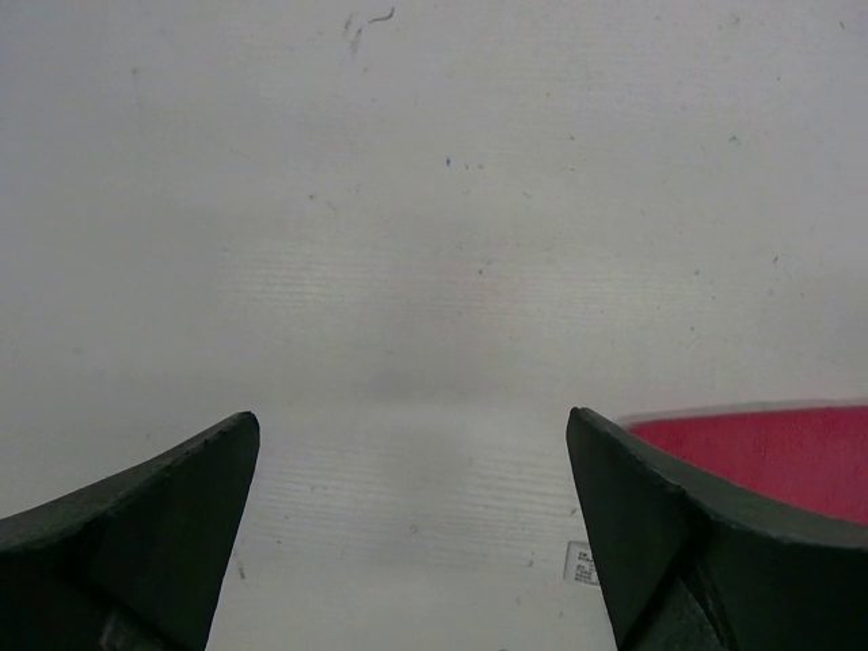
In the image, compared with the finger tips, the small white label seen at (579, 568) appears lower.
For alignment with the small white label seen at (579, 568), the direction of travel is right.
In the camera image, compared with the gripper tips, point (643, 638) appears lower.
